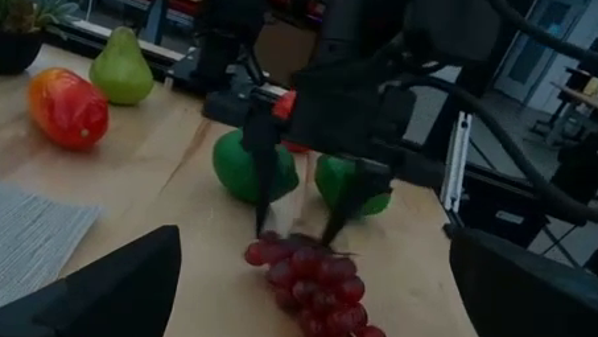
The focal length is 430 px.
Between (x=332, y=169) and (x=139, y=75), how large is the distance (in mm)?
259

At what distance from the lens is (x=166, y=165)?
1.419ft

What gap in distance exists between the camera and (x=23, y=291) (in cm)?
24.7

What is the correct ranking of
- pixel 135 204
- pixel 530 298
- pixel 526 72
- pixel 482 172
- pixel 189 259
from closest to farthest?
pixel 530 298 → pixel 189 259 → pixel 135 204 → pixel 482 172 → pixel 526 72

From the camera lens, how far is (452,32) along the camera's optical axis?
251 millimetres

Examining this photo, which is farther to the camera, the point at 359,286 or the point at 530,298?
the point at 359,286

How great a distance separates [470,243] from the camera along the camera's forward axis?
98 millimetres

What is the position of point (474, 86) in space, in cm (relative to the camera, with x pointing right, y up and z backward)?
(25.0, 11.7, -62.0)

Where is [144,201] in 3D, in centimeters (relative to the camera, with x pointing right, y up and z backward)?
(-13.5, -2.9, -36.8)

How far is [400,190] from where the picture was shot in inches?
23.22

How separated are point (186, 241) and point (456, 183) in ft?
1.35

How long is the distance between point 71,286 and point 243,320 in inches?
9.35

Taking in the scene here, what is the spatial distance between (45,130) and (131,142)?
0.09 m

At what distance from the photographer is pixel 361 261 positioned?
16.01 inches

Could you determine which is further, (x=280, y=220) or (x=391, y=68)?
(x=280, y=220)

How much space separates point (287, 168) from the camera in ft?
1.32

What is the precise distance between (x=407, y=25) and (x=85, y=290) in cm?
22.8

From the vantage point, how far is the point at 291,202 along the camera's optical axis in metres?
0.46

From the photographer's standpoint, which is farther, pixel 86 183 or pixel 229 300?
pixel 86 183

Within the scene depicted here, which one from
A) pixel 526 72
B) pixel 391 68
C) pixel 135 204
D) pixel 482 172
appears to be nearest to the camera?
pixel 391 68

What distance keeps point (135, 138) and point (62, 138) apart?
90mm

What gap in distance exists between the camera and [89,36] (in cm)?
65.6

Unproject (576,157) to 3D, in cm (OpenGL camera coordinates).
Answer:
(43.9, 1.7, -69.0)
